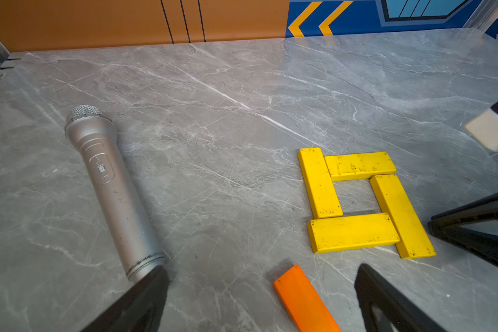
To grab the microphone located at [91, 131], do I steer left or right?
left
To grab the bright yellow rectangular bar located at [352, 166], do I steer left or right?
right
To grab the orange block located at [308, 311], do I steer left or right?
right
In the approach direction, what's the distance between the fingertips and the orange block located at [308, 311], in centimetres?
approx. 3.4 cm
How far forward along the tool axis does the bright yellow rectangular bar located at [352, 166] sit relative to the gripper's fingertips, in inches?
approx. 6.3 in
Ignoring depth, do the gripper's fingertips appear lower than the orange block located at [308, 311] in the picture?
no
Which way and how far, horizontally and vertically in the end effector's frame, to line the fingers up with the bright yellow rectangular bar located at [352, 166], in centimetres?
right: 11.5 cm; down: 2.7 cm
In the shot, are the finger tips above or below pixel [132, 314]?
above
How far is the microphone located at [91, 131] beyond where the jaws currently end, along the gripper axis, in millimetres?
approx. 153 mm
